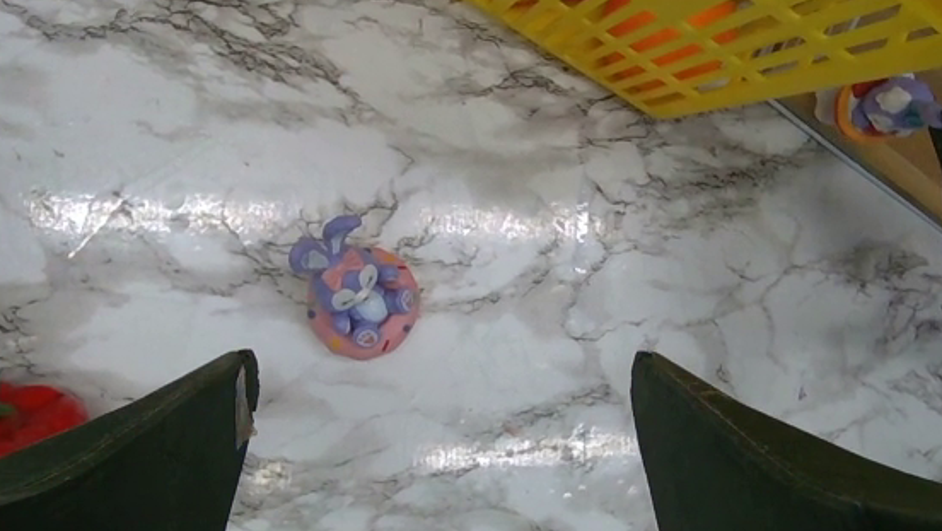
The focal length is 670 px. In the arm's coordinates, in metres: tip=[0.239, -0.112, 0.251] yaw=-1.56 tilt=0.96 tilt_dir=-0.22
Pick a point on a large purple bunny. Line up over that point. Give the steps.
Large purple bunny: at (357, 296)
Spot straight below the gripper: (334, 336)
Gap right in the image ≈ 0.009 m
Gap up in the image ≈ 0.021 m
Image right, in the arm's axes = (cos(yaw), sin(yaw)) = (cos(-1.56), sin(-1.56)) = (0.011, -1.000)
Image up, in the arm's axes = (-sin(yaw), cos(yaw)) = (1.000, 0.011)
Move = gap right × image right + gap up × image up = 0.009 × (0.011, -1.000) + 0.021 × (1.000, 0.011) = (0.021, -0.009) m
New position = tip + move = (0.239, -0.112) + (0.021, -0.009) = (0.260, -0.121) m
Distance to move = √(0.021² + (-0.009)²) = 0.023 m
Lined up before the move (within 0.02 m)? 0.023 ≥ 0.02, so no
